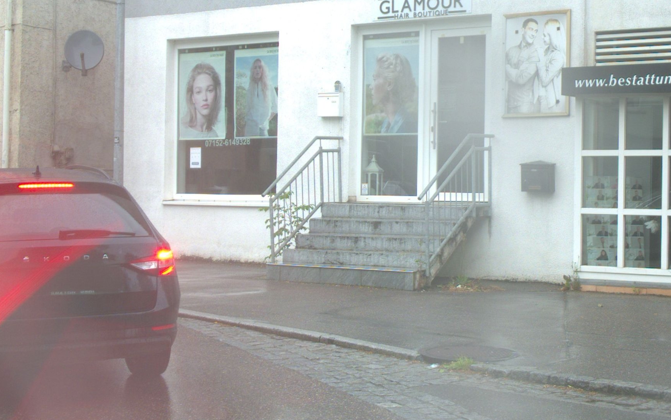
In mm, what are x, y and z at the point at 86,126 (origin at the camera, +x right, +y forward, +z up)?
(-4315, 22864, 1423)

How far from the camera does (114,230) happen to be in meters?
8.22

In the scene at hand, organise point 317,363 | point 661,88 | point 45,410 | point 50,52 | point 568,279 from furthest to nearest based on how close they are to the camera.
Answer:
point 50,52
point 568,279
point 661,88
point 317,363
point 45,410

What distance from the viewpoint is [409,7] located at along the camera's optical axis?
17173mm

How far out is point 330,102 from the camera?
17.8 meters

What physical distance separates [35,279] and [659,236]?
944cm

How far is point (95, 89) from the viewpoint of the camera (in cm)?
2312

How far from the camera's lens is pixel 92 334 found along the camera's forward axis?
8.14 metres

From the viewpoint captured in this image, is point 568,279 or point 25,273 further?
point 568,279

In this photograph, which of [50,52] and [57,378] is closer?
[57,378]

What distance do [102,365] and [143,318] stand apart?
0.39 m

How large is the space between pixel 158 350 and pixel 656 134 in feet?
29.2

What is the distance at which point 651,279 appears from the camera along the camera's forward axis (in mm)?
14890

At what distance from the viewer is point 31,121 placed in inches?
855

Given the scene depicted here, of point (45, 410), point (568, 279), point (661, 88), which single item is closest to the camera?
point (45, 410)

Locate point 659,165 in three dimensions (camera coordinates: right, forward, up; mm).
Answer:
(3838, 15672, 525)

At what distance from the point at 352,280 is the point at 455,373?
18.7 ft

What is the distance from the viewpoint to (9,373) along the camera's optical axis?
8.09 meters

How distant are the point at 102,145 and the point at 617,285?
11.1 m

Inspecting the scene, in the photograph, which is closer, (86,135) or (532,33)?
(532,33)

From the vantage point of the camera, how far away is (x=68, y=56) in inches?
883

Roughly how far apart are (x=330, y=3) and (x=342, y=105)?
1433mm

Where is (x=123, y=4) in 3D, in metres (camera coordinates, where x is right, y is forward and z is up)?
(-3.80, 23.69, 3.65)
